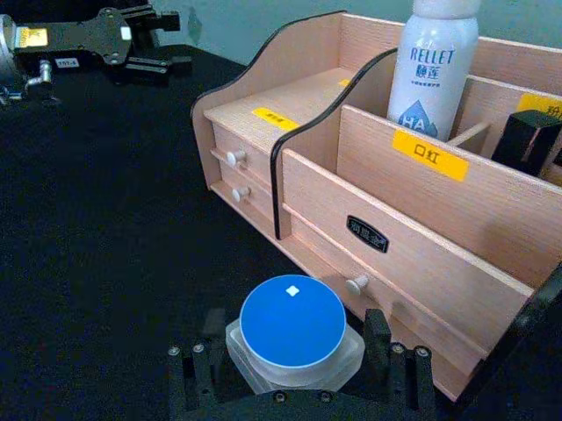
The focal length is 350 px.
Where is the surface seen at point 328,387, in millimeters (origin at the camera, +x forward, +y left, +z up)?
(176, -26, -90)

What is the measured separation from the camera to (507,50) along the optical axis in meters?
0.249

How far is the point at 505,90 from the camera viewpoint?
8.45 inches

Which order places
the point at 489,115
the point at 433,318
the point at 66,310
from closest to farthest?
the point at 433,318, the point at 489,115, the point at 66,310

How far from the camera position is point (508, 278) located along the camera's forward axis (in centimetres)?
14.3

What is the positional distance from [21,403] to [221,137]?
0.231 meters

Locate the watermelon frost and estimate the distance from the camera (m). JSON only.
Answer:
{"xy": [291, 324], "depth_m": 0.170}

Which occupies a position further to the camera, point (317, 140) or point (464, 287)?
point (317, 140)

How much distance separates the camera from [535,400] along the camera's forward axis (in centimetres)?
18.9

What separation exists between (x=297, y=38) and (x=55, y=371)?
0.331 m

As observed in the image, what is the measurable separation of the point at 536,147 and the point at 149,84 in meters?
0.309

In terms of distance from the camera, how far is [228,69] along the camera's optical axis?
65.2cm

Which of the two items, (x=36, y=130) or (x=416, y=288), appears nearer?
(x=416, y=288)

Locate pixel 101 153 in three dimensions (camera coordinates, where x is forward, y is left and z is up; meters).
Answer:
(0.425, 0.219, 0.071)

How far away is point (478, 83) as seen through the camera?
226 mm

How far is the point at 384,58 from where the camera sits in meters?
0.255

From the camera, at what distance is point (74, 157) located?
418mm

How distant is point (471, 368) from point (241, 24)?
0.641 metres
